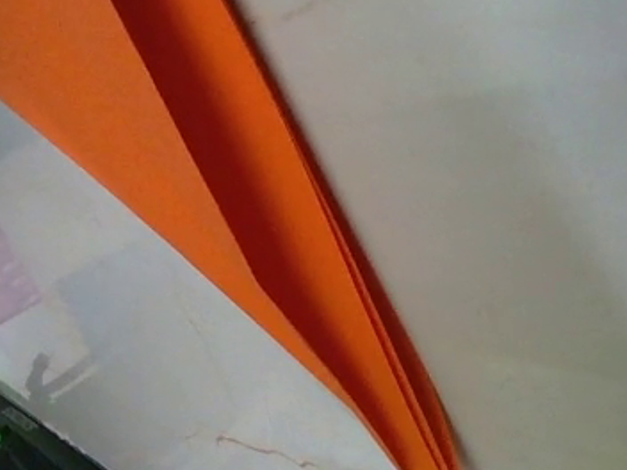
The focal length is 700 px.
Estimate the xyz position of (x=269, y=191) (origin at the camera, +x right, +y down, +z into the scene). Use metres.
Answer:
(-0.005, -0.005, 0.084)

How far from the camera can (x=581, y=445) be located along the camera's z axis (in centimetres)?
6.9

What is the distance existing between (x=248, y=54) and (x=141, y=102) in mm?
27

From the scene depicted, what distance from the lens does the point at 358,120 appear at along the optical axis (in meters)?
0.070

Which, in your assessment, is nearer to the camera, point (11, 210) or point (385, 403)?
point (385, 403)

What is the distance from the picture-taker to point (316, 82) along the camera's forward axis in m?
0.072

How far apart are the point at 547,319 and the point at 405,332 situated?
0.021 m

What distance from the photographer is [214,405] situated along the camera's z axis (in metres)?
0.145

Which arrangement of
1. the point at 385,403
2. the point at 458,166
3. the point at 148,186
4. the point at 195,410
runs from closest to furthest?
the point at 458,166 → the point at 385,403 → the point at 148,186 → the point at 195,410

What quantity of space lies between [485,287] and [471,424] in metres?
0.022

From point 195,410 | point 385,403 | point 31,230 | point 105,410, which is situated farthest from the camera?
point 105,410

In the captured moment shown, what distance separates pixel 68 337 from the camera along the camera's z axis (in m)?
0.209

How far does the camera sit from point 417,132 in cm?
6.5

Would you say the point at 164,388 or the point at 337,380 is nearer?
the point at 337,380

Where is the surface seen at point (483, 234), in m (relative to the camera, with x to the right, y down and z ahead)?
(0.016, 0.000, 0.065)

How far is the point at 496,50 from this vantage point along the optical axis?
54 mm

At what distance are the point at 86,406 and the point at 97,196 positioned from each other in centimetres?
13.9

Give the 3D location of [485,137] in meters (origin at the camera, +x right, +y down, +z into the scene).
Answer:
(0.015, -0.008, 0.059)

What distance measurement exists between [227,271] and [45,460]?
291 mm

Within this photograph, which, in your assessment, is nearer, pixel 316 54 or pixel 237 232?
pixel 316 54

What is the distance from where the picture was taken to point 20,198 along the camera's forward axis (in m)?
0.170

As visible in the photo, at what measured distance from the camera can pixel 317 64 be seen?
70 mm

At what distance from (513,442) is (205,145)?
0.051 metres
